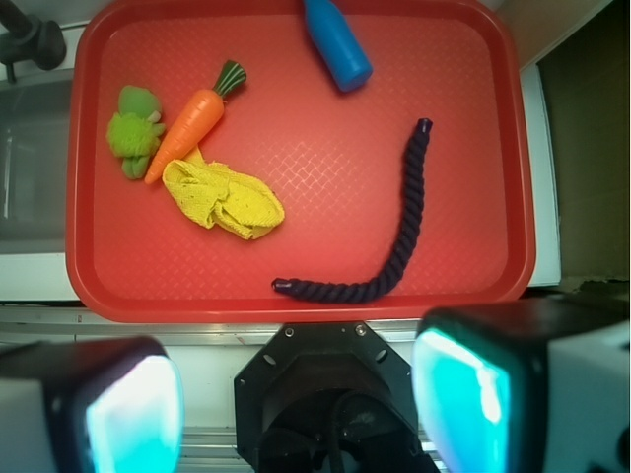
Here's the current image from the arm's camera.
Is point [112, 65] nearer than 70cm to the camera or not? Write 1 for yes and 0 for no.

1

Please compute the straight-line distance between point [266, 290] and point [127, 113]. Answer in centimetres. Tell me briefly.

The direct distance between point [266, 290] and point [127, 113] works out to 18.2cm.

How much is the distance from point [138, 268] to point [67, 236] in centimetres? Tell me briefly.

Point [67, 236] lies at a distance from point [138, 268] of about 6.4cm.

